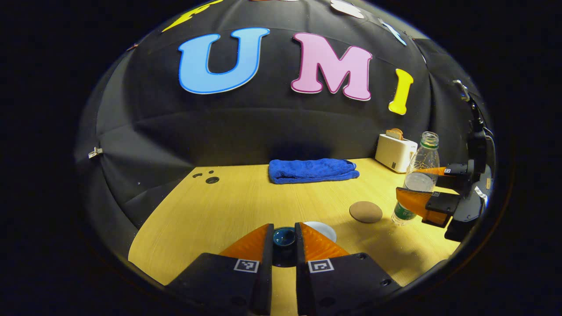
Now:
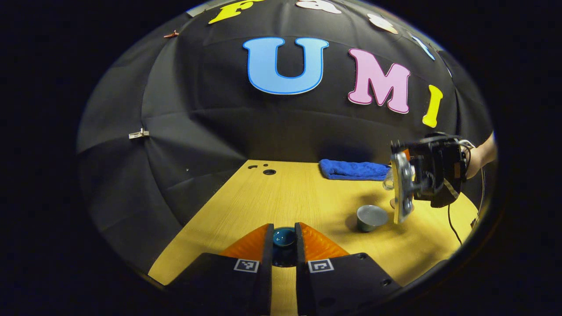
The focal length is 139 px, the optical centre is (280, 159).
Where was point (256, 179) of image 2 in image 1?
[197, 189]
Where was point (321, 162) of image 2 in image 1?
[270, 163]
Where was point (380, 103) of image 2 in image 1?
[333, 90]
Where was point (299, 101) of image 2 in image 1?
[235, 98]
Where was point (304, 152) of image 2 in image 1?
[252, 154]
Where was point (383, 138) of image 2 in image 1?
[341, 130]
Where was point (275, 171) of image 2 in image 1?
[218, 178]
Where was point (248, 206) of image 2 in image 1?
[183, 222]
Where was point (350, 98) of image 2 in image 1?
[293, 88]
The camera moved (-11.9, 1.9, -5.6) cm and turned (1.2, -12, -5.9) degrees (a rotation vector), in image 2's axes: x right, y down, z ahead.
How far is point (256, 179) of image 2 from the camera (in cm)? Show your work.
In image 1: (197, 189)
Lens distortion: too large to triangulate
Depth by eye ~ 51.8 cm
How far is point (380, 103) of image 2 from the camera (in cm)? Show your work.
In image 1: (333, 90)
Lens distortion: too large to triangulate
Depth by eye ~ 44.6 cm
